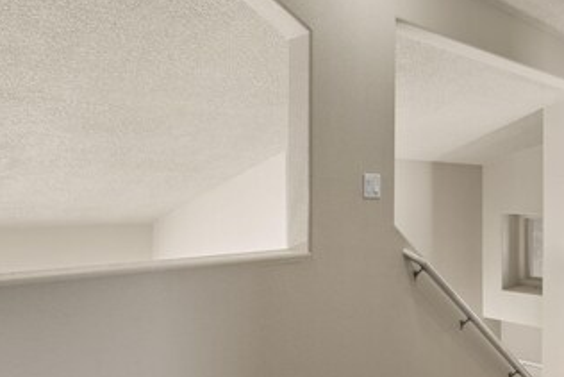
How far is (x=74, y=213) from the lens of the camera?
480 centimetres

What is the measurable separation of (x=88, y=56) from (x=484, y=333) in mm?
2467

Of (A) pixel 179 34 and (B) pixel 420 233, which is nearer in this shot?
(A) pixel 179 34

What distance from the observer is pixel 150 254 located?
18.9ft

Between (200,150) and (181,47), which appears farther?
(200,150)

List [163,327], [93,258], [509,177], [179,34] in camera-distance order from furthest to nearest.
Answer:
[509,177] > [93,258] > [179,34] > [163,327]

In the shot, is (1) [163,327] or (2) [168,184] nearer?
(1) [163,327]

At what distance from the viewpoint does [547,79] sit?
12.9 ft

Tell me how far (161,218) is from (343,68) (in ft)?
11.7

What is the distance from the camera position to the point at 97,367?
6.05 ft

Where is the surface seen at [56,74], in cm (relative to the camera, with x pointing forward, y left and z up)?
(297, 106, 54)

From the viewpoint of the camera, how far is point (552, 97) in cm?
472

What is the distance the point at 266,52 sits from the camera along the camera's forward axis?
320cm

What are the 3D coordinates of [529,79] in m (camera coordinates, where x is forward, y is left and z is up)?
(4.02, -1.81, 0.80)

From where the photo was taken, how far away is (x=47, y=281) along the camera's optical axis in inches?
69.6

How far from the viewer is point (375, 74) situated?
2582mm

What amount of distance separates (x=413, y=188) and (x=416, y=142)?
72cm

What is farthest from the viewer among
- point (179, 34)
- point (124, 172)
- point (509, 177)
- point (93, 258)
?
point (509, 177)

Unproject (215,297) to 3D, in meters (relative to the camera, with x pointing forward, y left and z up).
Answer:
(2.09, 0.23, -0.39)

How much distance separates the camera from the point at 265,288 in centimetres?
220

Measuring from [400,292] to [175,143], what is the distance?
6.74ft

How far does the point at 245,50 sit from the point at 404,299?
1548mm

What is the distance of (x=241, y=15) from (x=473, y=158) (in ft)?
13.4
